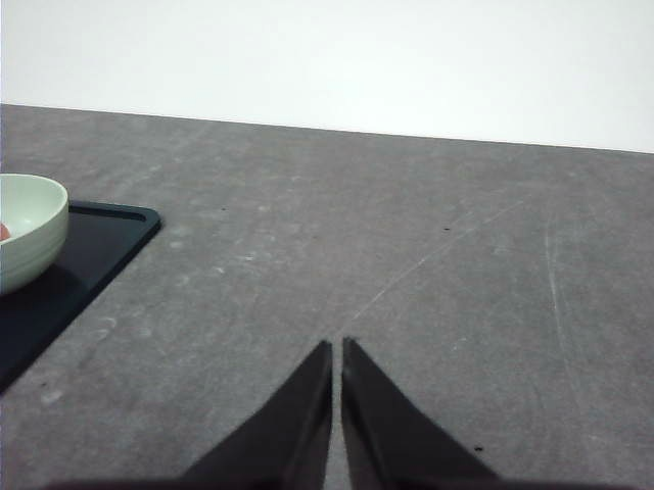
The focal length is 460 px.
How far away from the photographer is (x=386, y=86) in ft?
2.21

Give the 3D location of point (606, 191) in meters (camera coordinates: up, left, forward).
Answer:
(0.063, -0.323, 0.554)

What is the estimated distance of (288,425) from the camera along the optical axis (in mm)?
81

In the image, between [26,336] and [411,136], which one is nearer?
[26,336]

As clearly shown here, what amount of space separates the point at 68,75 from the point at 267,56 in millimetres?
312

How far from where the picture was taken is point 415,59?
652 millimetres

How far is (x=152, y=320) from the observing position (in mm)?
323

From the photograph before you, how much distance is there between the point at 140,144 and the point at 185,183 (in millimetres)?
146

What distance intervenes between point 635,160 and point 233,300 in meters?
0.61

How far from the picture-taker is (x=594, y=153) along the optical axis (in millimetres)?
673

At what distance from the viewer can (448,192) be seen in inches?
20.97

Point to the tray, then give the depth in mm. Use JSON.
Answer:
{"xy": [98, 246], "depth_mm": 393}

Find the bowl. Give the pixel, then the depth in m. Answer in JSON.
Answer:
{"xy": [30, 237], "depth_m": 0.298}

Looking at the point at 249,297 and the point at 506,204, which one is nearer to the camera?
the point at 249,297

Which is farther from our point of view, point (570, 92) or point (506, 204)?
point (570, 92)

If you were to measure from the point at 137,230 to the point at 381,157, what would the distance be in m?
0.33

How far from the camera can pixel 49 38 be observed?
68.5 cm

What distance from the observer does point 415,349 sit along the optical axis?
0.31 m

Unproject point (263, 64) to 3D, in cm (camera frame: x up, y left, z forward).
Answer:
(26.1, 10.6, 67.5)
